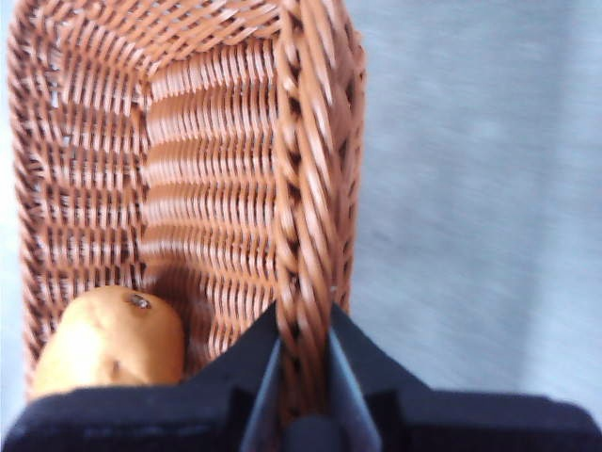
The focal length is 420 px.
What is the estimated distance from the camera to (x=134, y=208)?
0.793ft

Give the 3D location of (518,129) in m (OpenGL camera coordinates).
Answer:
(0.113, 0.051, -0.230)

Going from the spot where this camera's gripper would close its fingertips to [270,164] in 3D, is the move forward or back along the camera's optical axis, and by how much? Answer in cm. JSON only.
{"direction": "forward", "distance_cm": 6.2}

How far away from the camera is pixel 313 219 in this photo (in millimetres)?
107

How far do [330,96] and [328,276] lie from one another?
1.79 inches

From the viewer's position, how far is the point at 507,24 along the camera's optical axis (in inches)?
9.52

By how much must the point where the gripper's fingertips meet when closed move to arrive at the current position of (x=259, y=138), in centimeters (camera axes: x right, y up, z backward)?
(-2.3, 6.8, -6.7)

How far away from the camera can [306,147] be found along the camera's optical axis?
10.7 centimetres

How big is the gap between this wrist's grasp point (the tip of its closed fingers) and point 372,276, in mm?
139

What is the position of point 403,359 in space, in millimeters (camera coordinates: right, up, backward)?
(54, -76, -241)

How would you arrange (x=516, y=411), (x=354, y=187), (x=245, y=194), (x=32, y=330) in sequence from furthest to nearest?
(x=32, y=330) → (x=245, y=194) → (x=354, y=187) → (x=516, y=411)

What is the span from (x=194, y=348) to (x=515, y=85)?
0.220m

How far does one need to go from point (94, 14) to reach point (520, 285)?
253 millimetres

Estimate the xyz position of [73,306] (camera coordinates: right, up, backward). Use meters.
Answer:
(-0.107, -0.037, -0.195)

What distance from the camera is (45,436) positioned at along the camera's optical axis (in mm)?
53

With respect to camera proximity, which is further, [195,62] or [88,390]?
[195,62]

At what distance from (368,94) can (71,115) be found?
0.573ft

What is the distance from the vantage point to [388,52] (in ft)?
0.902

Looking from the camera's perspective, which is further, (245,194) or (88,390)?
(245,194)

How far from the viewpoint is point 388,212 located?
25.8 cm

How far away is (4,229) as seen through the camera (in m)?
0.475

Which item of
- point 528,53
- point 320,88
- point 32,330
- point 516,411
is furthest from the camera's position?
point 528,53

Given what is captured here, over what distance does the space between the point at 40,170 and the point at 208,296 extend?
4.34 inches

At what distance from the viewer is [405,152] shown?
0.850 feet

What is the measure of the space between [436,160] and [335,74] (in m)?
0.156

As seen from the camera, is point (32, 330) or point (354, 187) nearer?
point (354, 187)

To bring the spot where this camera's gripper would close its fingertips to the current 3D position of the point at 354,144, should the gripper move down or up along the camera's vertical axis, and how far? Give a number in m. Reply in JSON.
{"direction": "up", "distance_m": 0.053}
